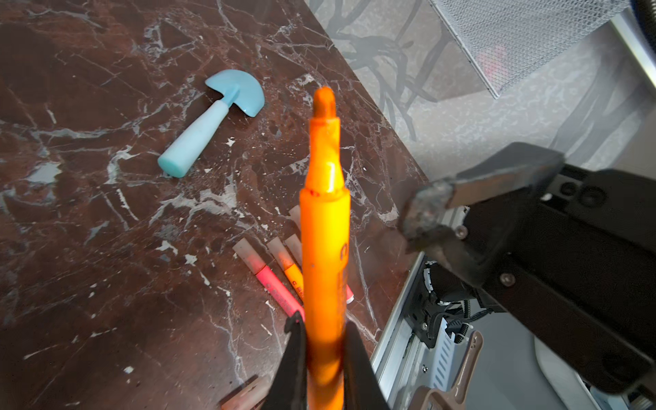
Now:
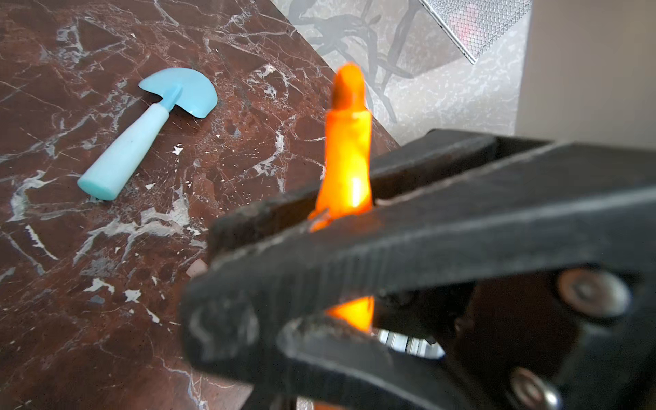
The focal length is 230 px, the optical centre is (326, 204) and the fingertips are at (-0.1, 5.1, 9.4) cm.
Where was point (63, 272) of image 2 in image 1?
[141, 231]
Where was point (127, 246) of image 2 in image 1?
[188, 218]
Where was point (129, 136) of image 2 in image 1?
[198, 126]
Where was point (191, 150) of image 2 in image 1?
[241, 144]
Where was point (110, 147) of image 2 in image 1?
[183, 133]
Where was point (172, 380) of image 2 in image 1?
[216, 334]
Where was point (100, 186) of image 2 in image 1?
[174, 164]
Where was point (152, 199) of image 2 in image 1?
[209, 181]
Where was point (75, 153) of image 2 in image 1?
[153, 134]
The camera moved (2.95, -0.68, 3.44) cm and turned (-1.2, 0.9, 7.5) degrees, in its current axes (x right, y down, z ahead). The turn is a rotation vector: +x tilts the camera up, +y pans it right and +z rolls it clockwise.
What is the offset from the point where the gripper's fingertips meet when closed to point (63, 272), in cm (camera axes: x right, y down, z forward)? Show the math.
Match in image 1: (141, 231)
Lens distortion: small
Corrected for the turn = (141, 231) rotated by (1.2, -0.9, -7.5) degrees = (140, 251)
Disparity in x = 140 - 63 = 77 px
Pixels from centre = 140 - 326 = -186 px
Depth = (focal length * move right - pixels from centre * move ahead) / disparity = (230 * 2.95 - (-186) * 3.44) / 77 = (678.5 - (-639.84)) / 77 = 1318.34 / 77 = 17.1 cm
Right of the camera: about -19.6 cm
Down from the camera: about 4.8 cm
Offset = (right, down, depth) - fingertips = (-19.6, 4.8, 17.1) - (-0.1, 5.1, 9.4) = (-19.5, -0.3, 7.7) cm
Between the fingers? no
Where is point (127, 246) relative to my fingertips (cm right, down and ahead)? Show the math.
Match in image 1: (188, 218)
Lens distortion: small
Corrected for the turn = (188, 218) rotated by (1.2, -0.9, -7.5) degrees = (186, 232)
Disparity in x = 186 - 127 = 59 px
Pixels from centre = 186 - 326 = -140 px
Depth = (focal length * move right - pixels from centre * move ahead) / disparity = (230 * 2.95 - (-140) * 3.44) / 59 = (678.5 - (-481.6)) / 59 = 1160.1 / 59 = 19.7 cm
Right of the camera: about -17.1 cm
Down from the camera: about 3.4 cm
Offset = (right, down, depth) - fingertips = (-17.1, 3.4, 19.7) - (-0.1, 5.1, 9.4) = (-17.0, -1.7, 10.3) cm
Between the fingers? no
